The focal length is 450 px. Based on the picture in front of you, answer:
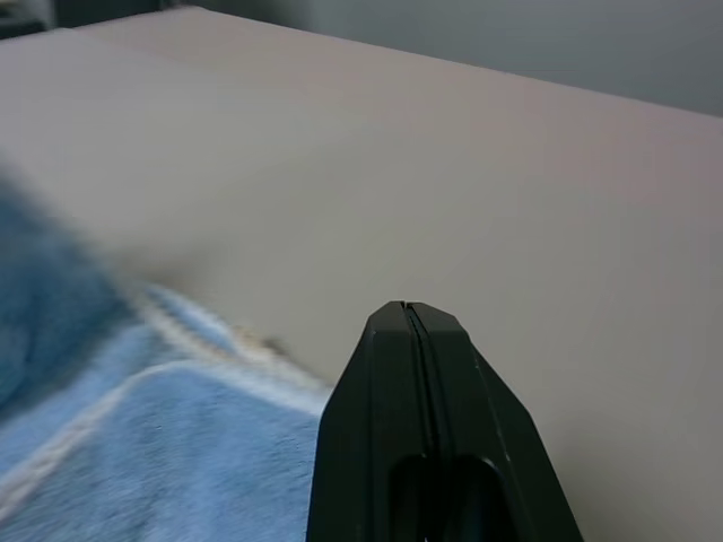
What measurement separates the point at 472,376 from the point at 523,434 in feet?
0.03

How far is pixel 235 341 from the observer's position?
0.18 m

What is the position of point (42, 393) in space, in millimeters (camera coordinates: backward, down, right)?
(-154, 43, -109)

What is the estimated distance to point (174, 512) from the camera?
11.9cm

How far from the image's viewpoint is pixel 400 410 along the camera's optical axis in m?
0.06

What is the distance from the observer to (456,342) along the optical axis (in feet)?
0.24

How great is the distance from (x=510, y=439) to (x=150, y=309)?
0.551 feet

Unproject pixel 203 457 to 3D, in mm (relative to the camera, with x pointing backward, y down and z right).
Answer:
(-130, 55, -44)

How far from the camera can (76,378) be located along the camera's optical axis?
0.518 feet

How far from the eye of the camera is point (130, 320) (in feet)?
0.60

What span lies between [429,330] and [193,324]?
0.13 meters

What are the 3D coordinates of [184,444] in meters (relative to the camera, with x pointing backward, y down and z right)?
(-0.134, 0.052, -0.052)

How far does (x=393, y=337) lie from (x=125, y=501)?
10.1 cm

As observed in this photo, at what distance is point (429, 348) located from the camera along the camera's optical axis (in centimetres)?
7.2

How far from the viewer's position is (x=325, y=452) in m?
0.06

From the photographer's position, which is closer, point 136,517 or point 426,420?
point 426,420

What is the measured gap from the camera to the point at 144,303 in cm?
19.2

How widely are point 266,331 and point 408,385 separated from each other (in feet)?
0.41

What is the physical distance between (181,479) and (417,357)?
0.09 metres
